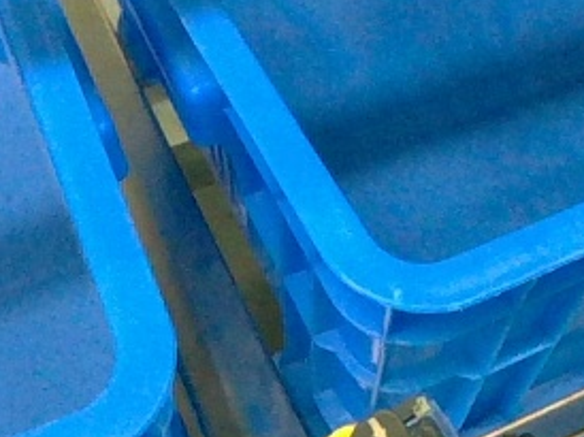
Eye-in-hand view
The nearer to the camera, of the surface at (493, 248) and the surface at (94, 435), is the surface at (94, 435).
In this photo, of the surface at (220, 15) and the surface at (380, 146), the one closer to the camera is the surface at (220, 15).
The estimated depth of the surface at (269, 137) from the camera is 25.2 cm.
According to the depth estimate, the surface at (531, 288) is 25.4 cm from the camera.
